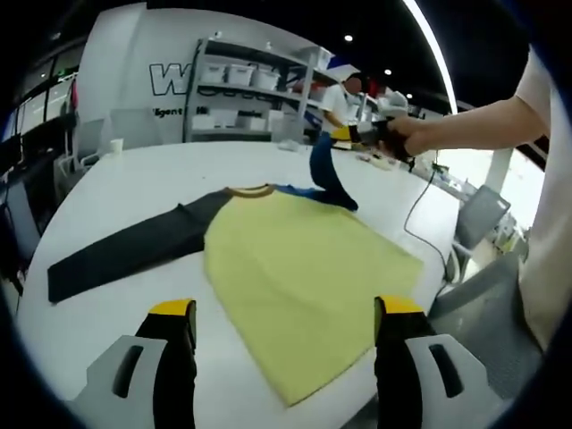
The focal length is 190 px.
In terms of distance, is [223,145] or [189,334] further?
[223,145]

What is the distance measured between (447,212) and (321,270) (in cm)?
92.9

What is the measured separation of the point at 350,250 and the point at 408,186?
3.123ft

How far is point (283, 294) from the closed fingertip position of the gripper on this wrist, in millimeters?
116

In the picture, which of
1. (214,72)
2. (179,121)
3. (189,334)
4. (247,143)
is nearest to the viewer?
(189,334)

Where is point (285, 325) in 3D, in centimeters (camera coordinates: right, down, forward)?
(-0.5, 12.6, 18.8)

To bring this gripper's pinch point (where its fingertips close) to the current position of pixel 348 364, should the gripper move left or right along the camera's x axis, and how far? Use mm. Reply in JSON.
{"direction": "right", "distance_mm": 66}

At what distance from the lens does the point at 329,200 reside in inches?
19.86

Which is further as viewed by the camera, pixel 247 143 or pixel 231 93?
pixel 231 93

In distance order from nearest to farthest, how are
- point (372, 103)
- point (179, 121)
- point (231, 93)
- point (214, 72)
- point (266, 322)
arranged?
point (266, 322), point (214, 72), point (179, 121), point (231, 93), point (372, 103)

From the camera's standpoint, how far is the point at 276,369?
139mm

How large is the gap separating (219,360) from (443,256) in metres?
0.537

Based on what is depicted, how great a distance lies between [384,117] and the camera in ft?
1.074

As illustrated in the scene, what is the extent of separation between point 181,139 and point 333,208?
8.244 ft

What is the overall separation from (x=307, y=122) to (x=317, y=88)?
0.732 meters

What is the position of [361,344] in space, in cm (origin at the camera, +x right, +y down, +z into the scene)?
(8.5, 15.4, 17.4)

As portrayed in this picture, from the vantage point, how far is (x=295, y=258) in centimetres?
29.2

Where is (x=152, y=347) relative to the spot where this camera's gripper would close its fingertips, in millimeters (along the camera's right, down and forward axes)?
(-53, 3, -78)

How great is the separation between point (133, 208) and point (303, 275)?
371 millimetres

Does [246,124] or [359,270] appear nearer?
[359,270]

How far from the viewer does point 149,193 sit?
14.69 inches

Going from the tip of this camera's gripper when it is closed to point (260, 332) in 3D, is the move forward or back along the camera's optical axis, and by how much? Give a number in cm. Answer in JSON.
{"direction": "forward", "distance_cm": 5.0}

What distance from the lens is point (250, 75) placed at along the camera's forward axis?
1730mm

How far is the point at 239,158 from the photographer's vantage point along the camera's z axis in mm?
744

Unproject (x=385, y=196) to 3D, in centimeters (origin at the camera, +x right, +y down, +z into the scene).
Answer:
(38.3, -7.2, 69.1)

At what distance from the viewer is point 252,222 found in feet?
1.163

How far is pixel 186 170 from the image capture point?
0.536 metres
